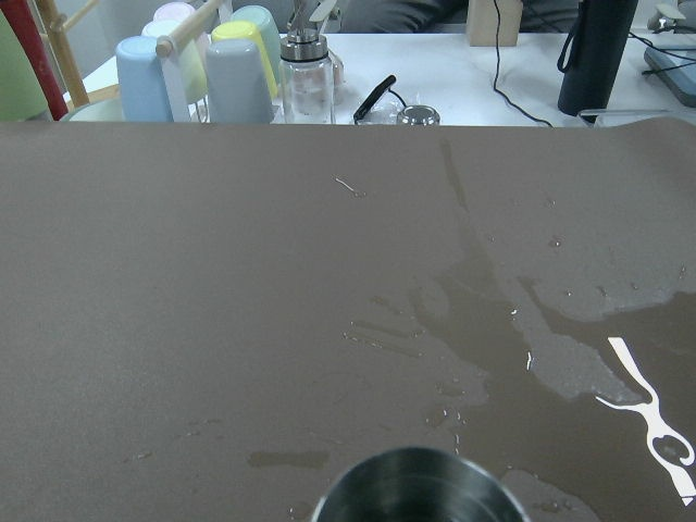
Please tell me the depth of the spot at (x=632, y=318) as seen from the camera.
about 30.5 cm
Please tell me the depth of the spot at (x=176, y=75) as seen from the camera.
about 53.4 cm
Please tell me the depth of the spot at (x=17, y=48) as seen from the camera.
about 57.5 cm
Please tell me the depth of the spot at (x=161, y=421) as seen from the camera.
about 25.6 cm
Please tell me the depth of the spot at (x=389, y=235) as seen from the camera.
about 37.3 cm
